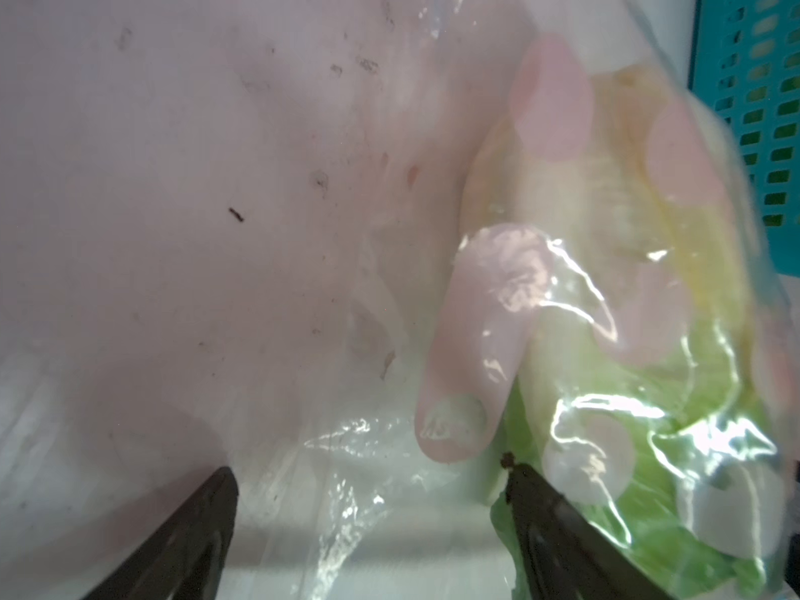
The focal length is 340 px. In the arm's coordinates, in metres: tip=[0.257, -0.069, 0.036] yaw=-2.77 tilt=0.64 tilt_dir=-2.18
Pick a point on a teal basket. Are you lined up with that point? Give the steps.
Teal basket: at (766, 84)
Where the gripper would land if lowered straight down: (333, 442)
Gap right in the image ≈ 0.233 m
Gap up in the image ≈ 0.142 m
Image right, in the arm's axes = (cos(yaw), sin(yaw)) = (cos(-2.77), sin(-2.77)) = (-0.932, -0.363)
Image up, in the arm's axes = (-sin(yaw), cos(yaw)) = (0.363, -0.932)
Move = gap right × image right + gap up × image up = 0.233 × (-0.932, -0.363) + 0.142 × (0.363, -0.932) = (-0.166, -0.217) m
Target = tip + move = (0.257, -0.069) + (-0.166, -0.217) = (0.091, -0.286) m
Length of the move = √((-0.166)² + (-0.217)²) = 0.273 m
Lined up (within 0.02 m)? 0.273 ≥ 0.02, so no
